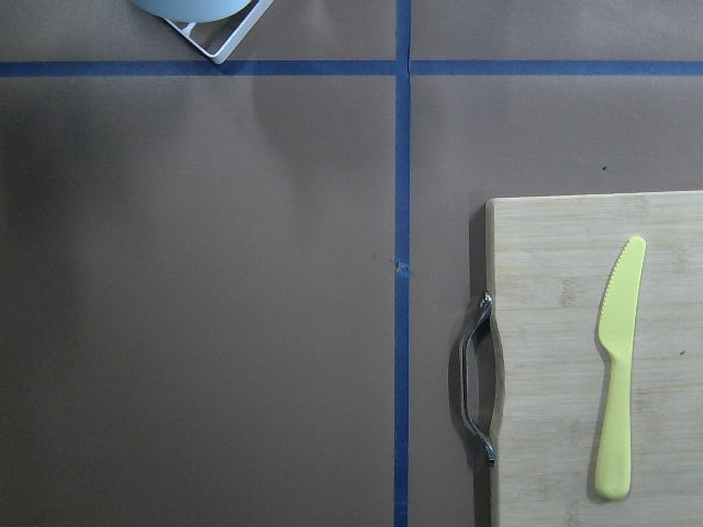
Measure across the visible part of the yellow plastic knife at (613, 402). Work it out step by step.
True size ≈ 16.9 cm
Edges: (607, 499), (624, 245)
Size in the image = √((624 - 607)² + (499 - 245)²) = 255 px
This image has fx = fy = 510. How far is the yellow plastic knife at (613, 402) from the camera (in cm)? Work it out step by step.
Distance = focal length × true size / size in the image = 510 × 16.9 / 255 = 33.8 cm
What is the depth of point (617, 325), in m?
0.338
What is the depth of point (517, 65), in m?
0.344
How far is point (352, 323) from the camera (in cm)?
35.1
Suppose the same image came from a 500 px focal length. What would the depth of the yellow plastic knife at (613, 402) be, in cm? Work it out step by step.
Distance = focal length × true size / size in the image = 500 × 16.9 / 255 = 33.1 cm
